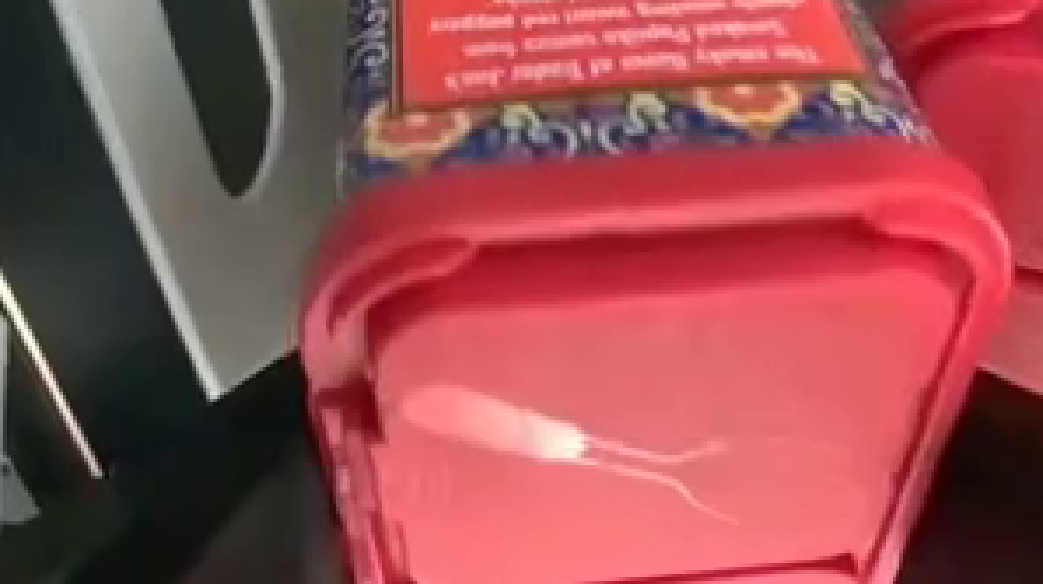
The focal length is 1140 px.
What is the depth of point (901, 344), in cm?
7.7
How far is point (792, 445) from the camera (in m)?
0.083
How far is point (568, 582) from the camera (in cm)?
9.2
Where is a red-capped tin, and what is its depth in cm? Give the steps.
Position in the image: (649, 305)
Endpoints: (337, 222), (992, 222)
Span in the image = 992 − 337 = 655 px
Physical span ≈ 4.2 cm
Distance from the camera = focal length × physical span / span in the image = 1140 × 4.2 / 655 = 7.3 cm
